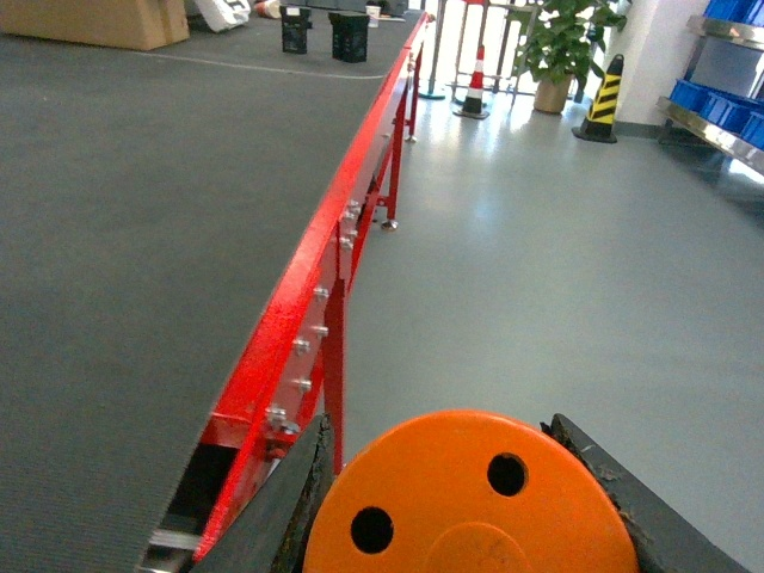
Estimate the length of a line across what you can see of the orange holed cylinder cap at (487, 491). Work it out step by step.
Actual size ≈ 4.2 cm
Opposite edges: (330, 491), (604, 491)
Size in pixels = 604 − 330 = 274 px
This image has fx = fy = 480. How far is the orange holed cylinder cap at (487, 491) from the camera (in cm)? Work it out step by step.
Distance = focal length × actual size ÷ size in pixels = 480 × 4.2 ÷ 274 = 7.4 cm
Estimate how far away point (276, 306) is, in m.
0.484
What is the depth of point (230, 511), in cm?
31.5
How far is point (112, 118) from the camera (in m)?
0.928
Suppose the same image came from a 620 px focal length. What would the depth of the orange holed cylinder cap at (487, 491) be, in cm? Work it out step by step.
Distance = focal length × actual size ÷ size in pixels = 620 × 4.2 ÷ 274 = 9.5 cm
